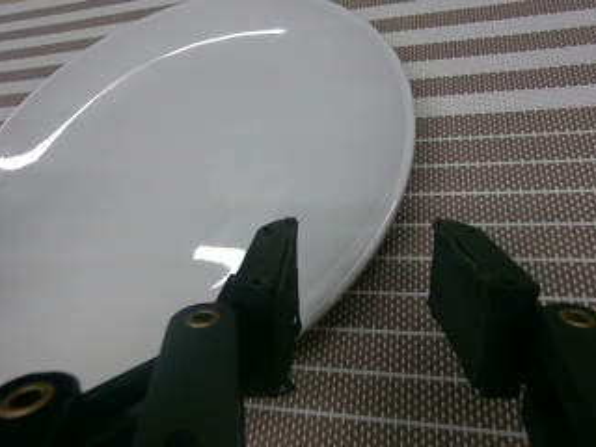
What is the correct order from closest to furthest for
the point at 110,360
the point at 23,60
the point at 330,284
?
1. the point at 330,284
2. the point at 110,360
3. the point at 23,60

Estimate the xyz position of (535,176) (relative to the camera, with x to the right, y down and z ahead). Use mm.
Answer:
(86, -17, 139)

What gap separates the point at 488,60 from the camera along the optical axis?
171 mm

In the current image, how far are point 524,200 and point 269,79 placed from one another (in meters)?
0.124

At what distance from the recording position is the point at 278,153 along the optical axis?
170mm

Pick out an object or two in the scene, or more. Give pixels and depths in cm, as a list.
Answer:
- placemat (568, 140): 14.2 cm
- plate (189, 168): 18.1 cm

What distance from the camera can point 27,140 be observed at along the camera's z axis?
0.683ft

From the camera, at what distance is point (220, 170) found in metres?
0.175

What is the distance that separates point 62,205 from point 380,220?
0.153m

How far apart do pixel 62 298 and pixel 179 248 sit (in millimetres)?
48

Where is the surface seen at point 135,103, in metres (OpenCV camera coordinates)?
(-0.081, -0.061, 0.210)

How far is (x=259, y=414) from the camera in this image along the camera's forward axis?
12.7 centimetres

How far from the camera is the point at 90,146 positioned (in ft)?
0.670

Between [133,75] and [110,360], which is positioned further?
[133,75]

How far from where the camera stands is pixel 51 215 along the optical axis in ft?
0.619

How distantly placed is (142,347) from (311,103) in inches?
4.57

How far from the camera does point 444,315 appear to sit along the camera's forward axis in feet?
0.295

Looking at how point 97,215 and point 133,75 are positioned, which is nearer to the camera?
point 97,215
